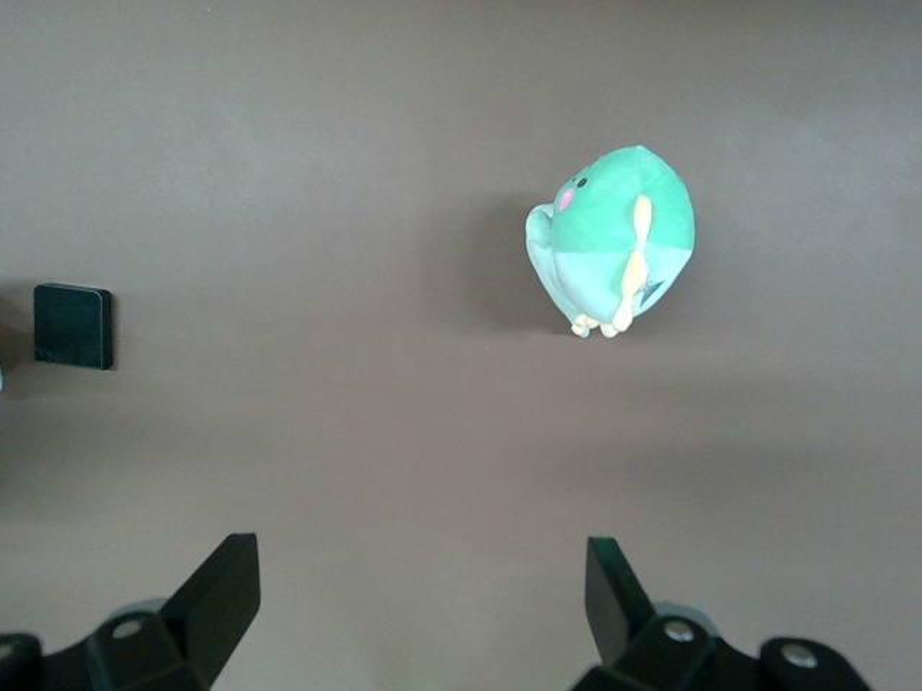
object width the phone	8 centimetres
